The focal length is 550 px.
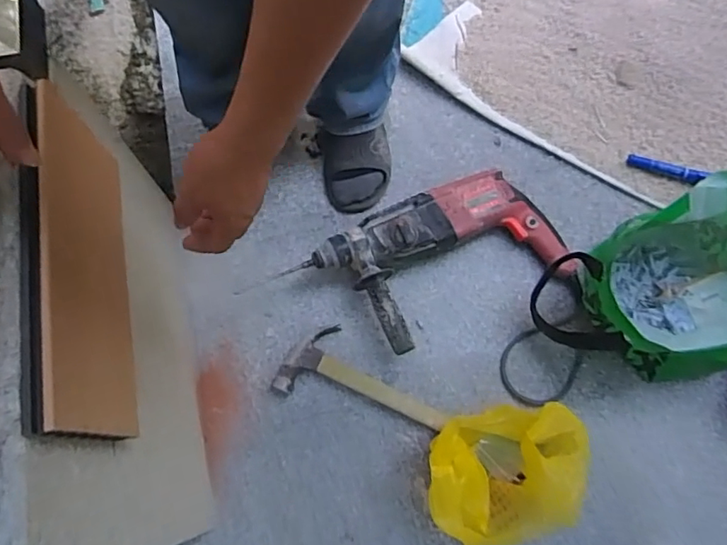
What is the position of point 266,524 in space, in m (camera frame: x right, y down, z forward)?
(-0.141, 0.365, 0.805)

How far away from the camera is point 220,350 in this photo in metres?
0.885

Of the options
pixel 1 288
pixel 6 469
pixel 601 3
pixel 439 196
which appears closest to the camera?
pixel 6 469

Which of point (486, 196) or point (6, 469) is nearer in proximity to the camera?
point (6, 469)

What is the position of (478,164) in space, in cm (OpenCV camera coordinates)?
(20.6, -19.4, 99.6)

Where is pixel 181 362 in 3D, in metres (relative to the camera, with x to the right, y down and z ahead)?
(-0.279, 0.138, 0.846)

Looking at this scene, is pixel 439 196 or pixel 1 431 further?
pixel 439 196

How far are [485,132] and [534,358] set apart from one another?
0.414m

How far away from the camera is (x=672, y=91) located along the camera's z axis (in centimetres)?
102.2

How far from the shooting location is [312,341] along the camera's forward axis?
86.8 centimetres

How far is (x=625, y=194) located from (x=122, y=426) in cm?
87.9

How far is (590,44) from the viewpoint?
3.458 feet

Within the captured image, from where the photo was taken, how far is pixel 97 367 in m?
0.473

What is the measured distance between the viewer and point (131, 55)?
1143 millimetres

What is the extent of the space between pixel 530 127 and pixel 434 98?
0.602 feet

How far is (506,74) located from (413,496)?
76.6cm

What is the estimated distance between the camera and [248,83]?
401 millimetres

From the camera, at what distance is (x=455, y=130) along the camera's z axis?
39.85 inches

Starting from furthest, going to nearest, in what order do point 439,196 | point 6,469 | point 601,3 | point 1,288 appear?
point 601,3 → point 439,196 → point 1,288 → point 6,469

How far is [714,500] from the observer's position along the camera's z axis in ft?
2.703

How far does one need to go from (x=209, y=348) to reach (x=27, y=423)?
1.632 ft

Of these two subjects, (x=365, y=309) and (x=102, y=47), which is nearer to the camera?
(x=365, y=309)

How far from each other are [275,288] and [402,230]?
0.234 meters
